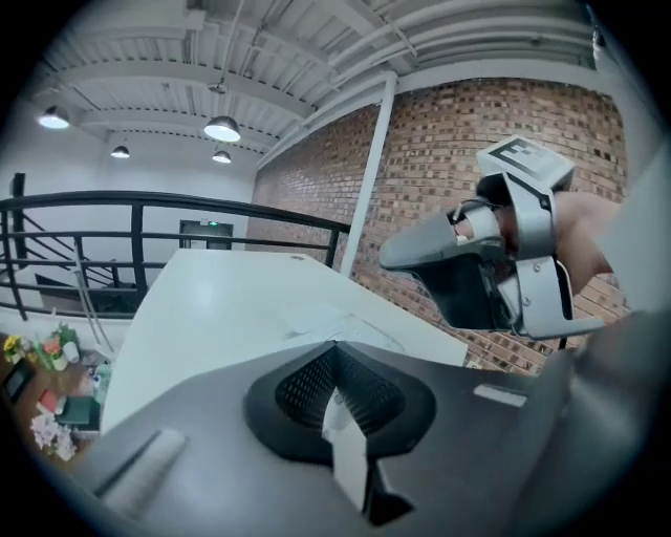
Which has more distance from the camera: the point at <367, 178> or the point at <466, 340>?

the point at <367, 178>

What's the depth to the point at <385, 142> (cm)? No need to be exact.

118 centimetres

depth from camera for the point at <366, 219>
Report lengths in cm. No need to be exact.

137 centimetres

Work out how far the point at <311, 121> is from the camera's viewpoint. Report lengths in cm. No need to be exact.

201 centimetres

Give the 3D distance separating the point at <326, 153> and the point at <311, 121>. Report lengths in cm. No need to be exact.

88 centimetres

